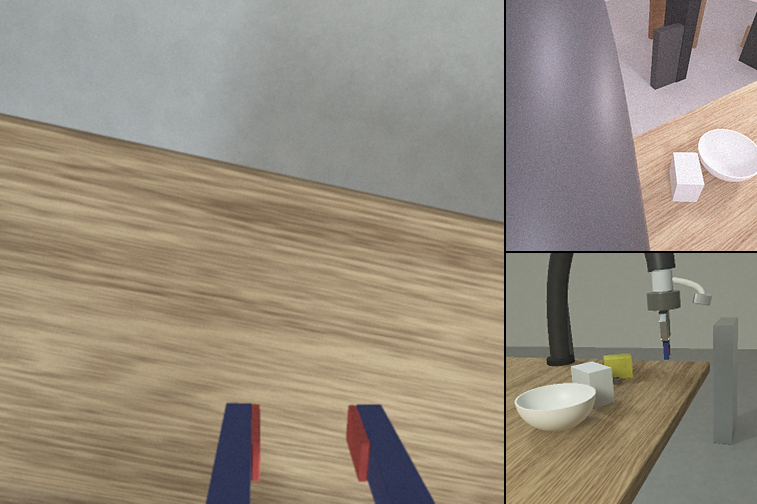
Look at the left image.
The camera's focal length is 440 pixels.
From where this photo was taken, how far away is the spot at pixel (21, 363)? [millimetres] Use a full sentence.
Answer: In camera coordinates, the spot at pixel (21, 363) has a depth of 204mm.
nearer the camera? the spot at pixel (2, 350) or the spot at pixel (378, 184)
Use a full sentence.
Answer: Comparing the spot at pixel (2, 350) with the spot at pixel (378, 184), the nearer to the camera is the spot at pixel (2, 350).
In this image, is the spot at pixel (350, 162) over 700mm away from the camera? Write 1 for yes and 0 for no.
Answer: 1
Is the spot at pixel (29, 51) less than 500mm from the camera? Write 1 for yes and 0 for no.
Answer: 0
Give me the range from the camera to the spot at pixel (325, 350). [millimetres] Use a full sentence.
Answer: The distance between the lens and the spot at pixel (325, 350) is 200mm.
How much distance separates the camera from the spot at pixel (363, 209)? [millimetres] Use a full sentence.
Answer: The spot at pixel (363, 209) has a depth from the camera of 185mm.
